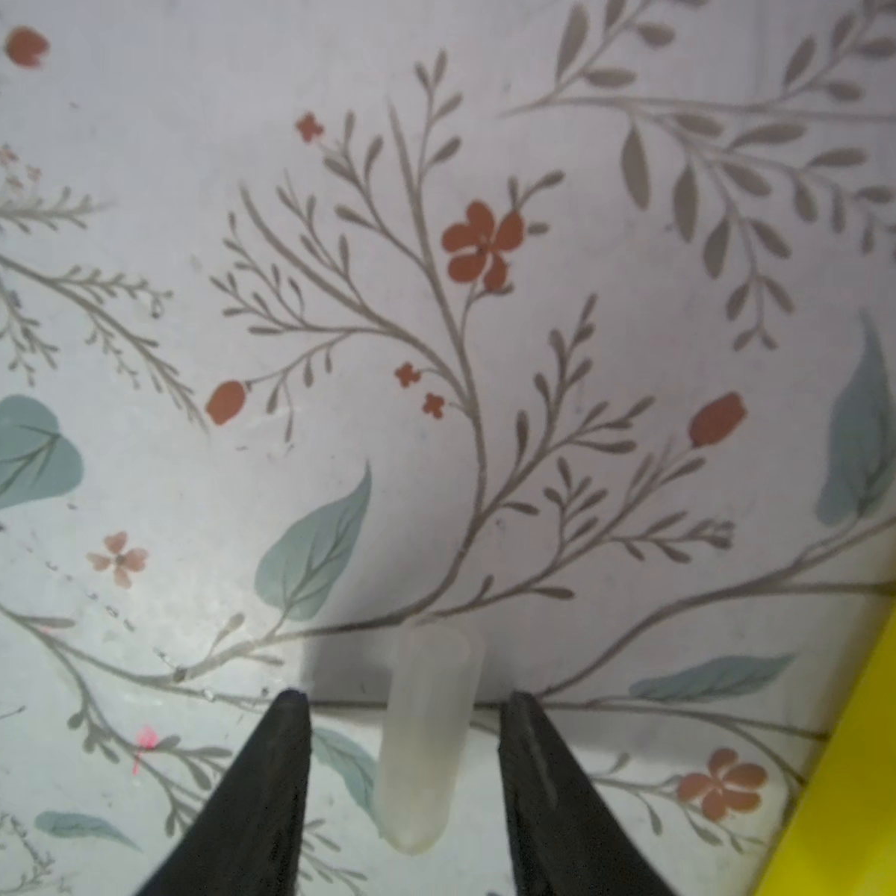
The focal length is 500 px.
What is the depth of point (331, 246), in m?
0.09
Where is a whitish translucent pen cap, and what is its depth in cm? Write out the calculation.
Pixel: (437, 645)
Endpoints: (383, 729), (464, 742)
Size in the image = √((464 − 383)² + (742 − 729)²) = 82 px
True size ≈ 1.6 cm
Distance = focal length × true size / size in the image = 500 × 1.6 / 82 = 9.8 cm
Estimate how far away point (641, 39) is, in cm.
7.5
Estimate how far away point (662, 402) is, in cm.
8.5
